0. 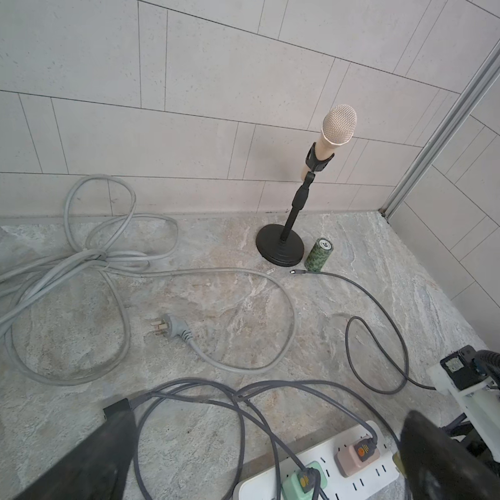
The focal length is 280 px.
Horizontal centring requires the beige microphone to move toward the left.
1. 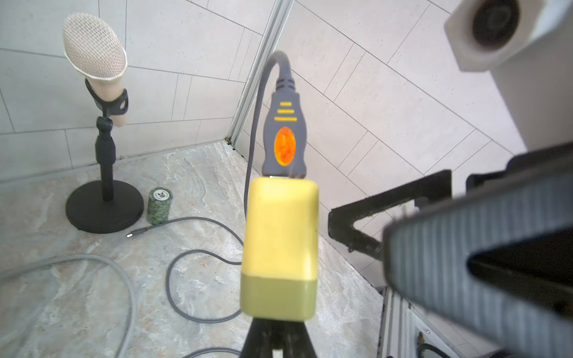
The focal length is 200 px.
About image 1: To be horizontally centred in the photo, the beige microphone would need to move right.
